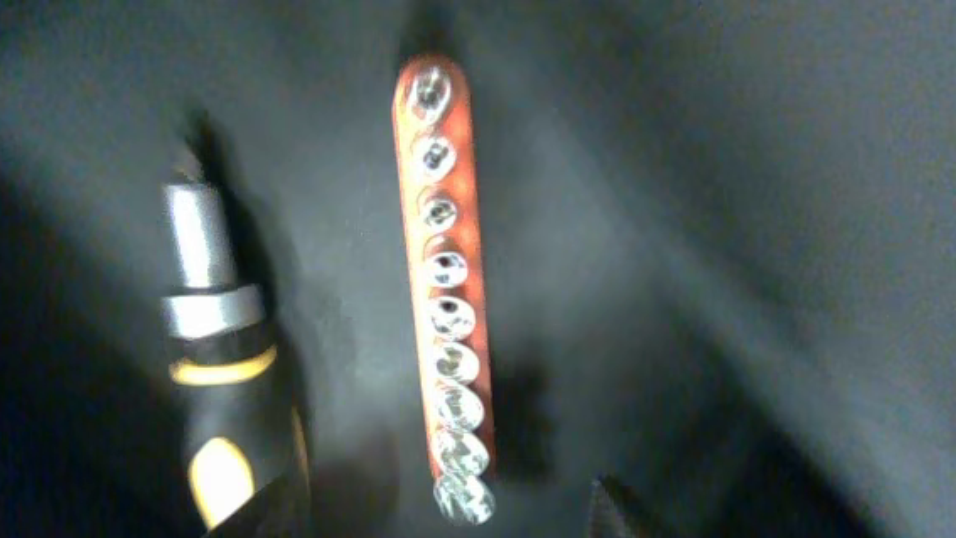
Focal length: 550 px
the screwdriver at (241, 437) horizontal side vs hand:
left
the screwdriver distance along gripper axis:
5cm
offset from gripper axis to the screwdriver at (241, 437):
left by 6cm / down by 3cm
